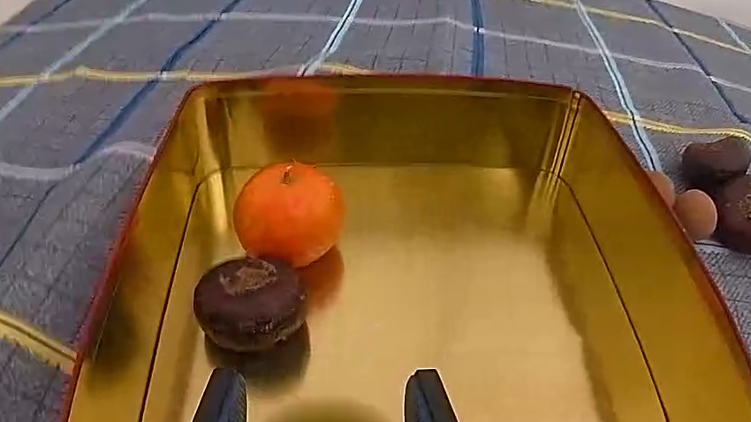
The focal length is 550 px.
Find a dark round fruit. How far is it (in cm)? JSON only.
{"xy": [249, 305], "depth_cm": 16.7}
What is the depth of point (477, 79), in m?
0.219
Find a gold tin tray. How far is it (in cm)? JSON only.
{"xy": [509, 253], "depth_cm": 21.5}
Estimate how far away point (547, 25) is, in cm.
40.4
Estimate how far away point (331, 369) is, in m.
0.179
